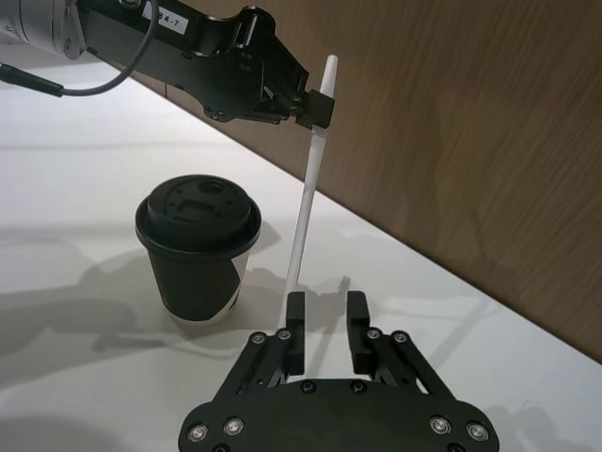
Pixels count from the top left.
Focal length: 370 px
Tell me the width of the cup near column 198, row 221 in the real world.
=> approx. 8.1 centimeters
